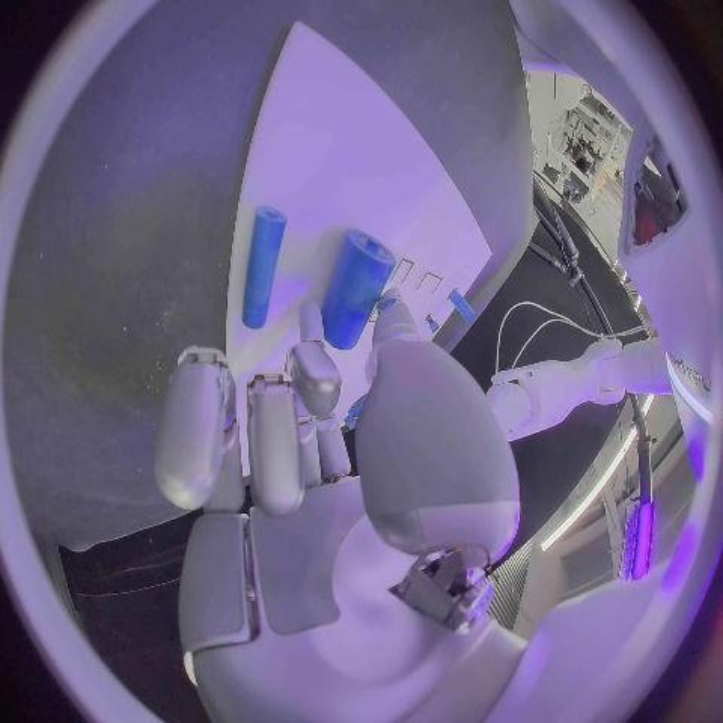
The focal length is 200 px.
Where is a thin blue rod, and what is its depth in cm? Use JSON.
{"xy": [264, 267], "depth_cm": 8.2}
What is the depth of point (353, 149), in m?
0.081
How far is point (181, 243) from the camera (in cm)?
6.4
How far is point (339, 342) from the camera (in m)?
0.134
